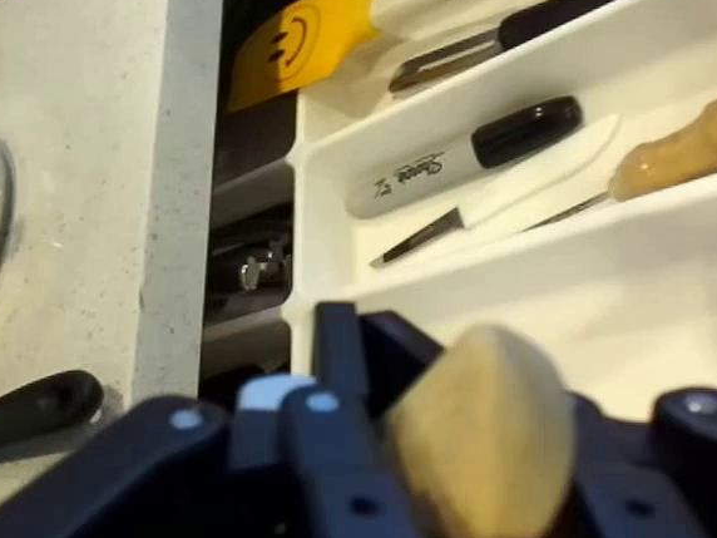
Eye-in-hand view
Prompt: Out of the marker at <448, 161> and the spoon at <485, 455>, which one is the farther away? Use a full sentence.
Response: Of the marker at <448, 161> and the spoon at <485, 455>, the more distant from the viewpoint is the marker.

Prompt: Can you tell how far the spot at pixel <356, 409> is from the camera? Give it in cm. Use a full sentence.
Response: Seen from the camera, the spot at pixel <356, 409> lies at a depth of 12.8 centimeters.

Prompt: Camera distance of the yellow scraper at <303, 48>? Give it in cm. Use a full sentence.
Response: Measured from the camera, the yellow scraper at <303, 48> is 54.0 centimeters away.

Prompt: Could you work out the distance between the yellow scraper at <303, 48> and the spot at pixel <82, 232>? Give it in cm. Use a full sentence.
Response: The estimated distance from the spot at pixel <82, 232> to the yellow scraper at <303, 48> is 18.0 centimeters.

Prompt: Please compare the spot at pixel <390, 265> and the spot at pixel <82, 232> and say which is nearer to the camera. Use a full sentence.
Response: Between the spot at pixel <390, 265> and the spot at pixel <82, 232>, the one more in the foreground is the spot at pixel <82, 232>.

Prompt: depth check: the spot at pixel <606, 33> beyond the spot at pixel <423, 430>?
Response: Yes.

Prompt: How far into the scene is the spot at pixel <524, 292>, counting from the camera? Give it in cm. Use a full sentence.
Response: The scene depth at the spot at pixel <524, 292> is 44.9 centimeters.

